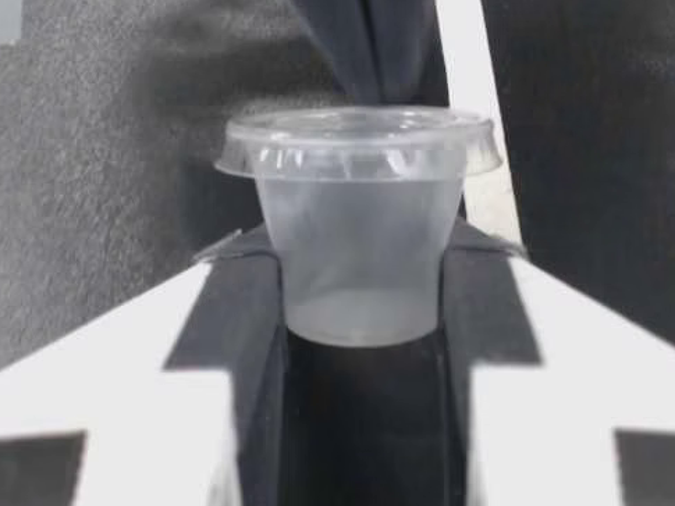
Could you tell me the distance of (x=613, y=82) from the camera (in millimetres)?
158

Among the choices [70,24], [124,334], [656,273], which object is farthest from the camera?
[70,24]

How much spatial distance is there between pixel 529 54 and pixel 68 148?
92mm

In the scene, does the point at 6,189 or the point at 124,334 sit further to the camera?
the point at 6,189

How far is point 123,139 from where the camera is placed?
17.6 centimetres

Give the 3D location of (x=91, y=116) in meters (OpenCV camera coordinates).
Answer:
(-0.050, -0.028, 0.180)

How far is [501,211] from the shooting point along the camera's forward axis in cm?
15.4

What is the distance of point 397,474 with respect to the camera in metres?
0.145

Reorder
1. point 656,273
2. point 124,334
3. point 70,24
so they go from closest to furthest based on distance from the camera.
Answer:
point 124,334 → point 656,273 → point 70,24

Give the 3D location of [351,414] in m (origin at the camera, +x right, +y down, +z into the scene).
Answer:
(0.002, 0.027, 0.150)

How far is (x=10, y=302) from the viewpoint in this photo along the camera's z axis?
0.170m

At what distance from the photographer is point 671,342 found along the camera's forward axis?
143 millimetres

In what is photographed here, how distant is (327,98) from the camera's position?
6.61 inches

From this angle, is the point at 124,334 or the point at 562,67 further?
the point at 562,67

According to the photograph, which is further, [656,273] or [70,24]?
[70,24]

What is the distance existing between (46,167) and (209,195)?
0.118ft

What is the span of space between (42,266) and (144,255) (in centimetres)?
2.1

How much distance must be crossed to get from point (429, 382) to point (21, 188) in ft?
0.297

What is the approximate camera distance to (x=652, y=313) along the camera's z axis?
0.145 metres

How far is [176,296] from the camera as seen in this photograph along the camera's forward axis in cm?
9.1

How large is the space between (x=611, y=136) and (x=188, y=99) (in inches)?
3.19

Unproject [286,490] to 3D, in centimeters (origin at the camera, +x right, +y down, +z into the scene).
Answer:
(-0.9, 4.0, 14.8)

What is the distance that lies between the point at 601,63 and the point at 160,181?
3.36 inches
